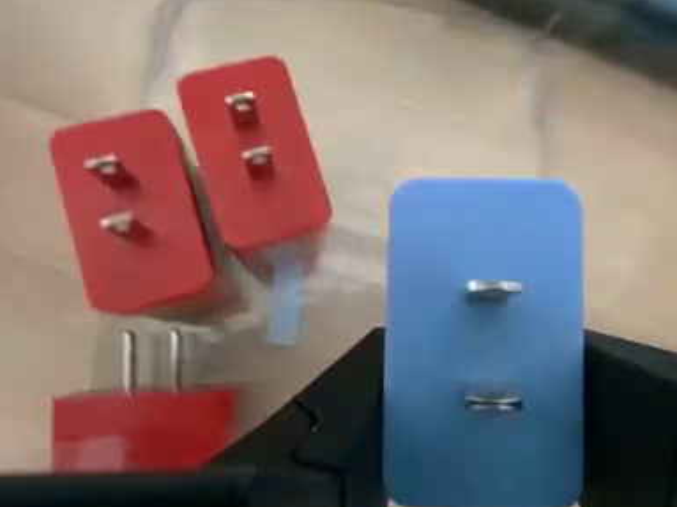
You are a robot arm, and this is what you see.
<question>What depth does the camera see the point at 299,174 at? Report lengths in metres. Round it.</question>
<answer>0.15 m or so.</answer>
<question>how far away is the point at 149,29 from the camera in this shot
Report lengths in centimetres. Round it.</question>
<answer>Depth: 21 cm.</answer>
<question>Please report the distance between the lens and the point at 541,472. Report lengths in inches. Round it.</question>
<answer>The point at 541,472 sits about 3 in away.</answer>
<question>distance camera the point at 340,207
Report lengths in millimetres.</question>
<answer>It's roughly 206 mm from the lens.</answer>
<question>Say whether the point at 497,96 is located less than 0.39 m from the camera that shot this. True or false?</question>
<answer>True</answer>
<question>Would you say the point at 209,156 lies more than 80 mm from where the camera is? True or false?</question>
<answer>True</answer>
